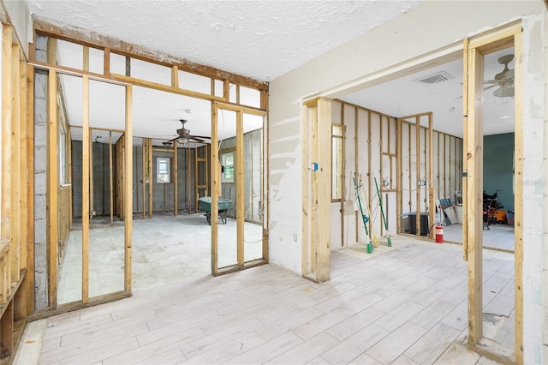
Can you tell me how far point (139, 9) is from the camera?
2213 mm

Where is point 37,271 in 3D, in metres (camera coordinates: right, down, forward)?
(-2.11, 0.79, 2.31)

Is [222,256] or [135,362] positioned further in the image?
[222,256]

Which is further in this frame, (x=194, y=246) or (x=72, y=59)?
(x=194, y=246)

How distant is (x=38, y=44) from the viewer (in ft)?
7.66

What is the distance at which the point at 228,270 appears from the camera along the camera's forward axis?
348 cm

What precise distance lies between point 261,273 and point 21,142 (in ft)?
9.10

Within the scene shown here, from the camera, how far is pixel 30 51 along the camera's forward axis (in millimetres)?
2248

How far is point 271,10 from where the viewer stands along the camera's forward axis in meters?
2.22

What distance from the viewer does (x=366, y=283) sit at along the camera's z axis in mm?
3135

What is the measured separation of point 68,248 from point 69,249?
0.26ft

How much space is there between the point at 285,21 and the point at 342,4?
0.52 metres

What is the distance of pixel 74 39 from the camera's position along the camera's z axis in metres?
2.47

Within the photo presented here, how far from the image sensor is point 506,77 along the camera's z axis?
3201 millimetres

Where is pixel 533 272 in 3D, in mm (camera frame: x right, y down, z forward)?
(1632, 569, 1637)

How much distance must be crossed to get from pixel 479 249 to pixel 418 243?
3463 mm

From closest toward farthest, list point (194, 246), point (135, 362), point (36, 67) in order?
point (135, 362) → point (36, 67) → point (194, 246)

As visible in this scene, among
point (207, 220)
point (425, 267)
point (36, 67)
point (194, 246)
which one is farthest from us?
point (207, 220)

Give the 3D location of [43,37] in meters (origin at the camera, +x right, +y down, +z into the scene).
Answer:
(-2.11, -1.33, 2.38)

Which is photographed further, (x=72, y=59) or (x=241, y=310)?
(x=72, y=59)

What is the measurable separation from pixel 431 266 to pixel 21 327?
4.60 meters

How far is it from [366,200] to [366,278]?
2.23 meters

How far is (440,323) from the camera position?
226 centimetres
